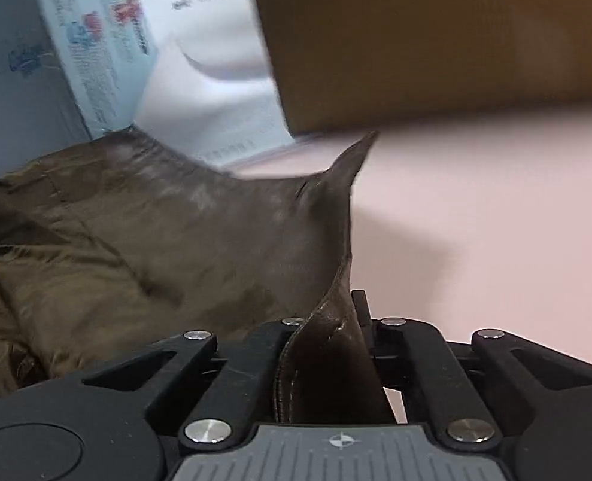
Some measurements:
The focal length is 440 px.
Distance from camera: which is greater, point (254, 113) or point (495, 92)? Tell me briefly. Probably point (254, 113).
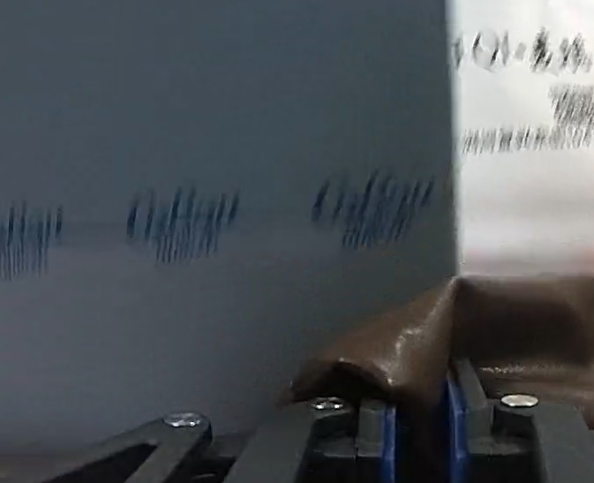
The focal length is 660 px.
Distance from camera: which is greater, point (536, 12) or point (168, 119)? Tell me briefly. Probably point (536, 12).
